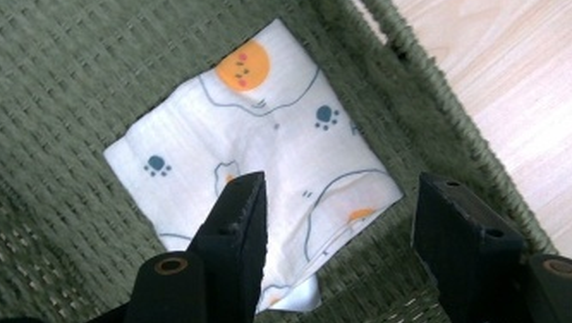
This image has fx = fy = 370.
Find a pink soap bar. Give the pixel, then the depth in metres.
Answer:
I don't see a pink soap bar.
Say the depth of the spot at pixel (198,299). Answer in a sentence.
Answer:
From the lens, the spot at pixel (198,299) is about 0.059 m away.
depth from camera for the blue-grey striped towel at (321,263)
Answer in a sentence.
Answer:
I don't see the blue-grey striped towel anywhere in the frame.
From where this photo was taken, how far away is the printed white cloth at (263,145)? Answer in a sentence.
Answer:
From the viewpoint of this photo, the printed white cloth at (263,145) is 0.240 m away.
